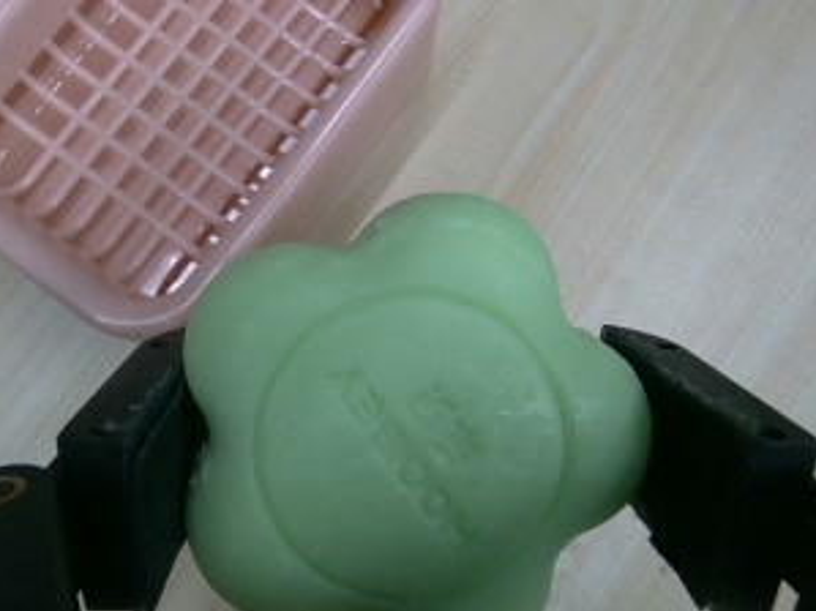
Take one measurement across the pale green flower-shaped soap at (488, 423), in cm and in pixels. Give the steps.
Physical size ≈ 5.7 cm
Edge pixels: (212, 428), (649, 421)
Size in pixels = √((649 − 212)² + (428 − 421)²) = 437 px
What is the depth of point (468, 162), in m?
0.167
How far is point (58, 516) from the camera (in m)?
0.061
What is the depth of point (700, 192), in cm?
16.8
